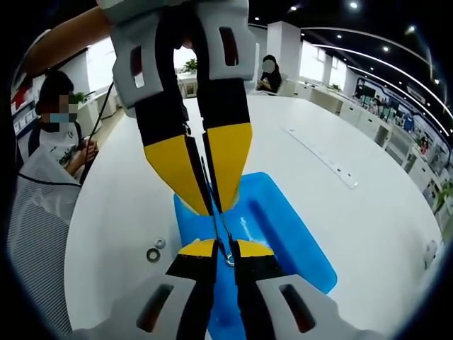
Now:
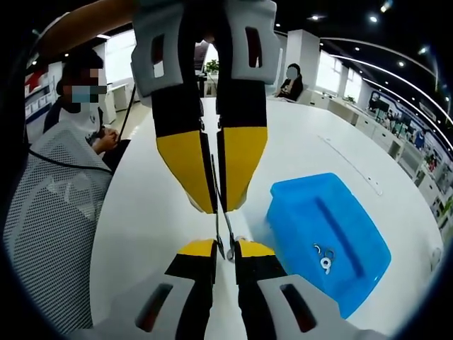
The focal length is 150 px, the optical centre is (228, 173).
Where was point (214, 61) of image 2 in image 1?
[193, 61]
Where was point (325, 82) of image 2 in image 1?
[308, 72]
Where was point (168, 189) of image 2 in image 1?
[115, 198]
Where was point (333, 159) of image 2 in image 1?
[293, 152]
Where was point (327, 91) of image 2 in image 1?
[310, 80]
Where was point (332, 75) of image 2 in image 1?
[315, 64]
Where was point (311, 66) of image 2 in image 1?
[292, 57]
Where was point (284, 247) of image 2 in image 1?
hidden
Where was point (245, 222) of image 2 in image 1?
[168, 227]
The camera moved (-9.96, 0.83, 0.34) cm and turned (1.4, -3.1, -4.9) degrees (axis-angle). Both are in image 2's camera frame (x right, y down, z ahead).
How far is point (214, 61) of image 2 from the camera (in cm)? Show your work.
In image 1: (193, 61)
Lens distortion: too large to triangulate
Estimated depth ≈ 249.6 cm
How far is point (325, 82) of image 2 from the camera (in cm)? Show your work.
In image 1: (308, 72)
Lens distortion: too large to triangulate
Estimated depth ≈ 351.0 cm
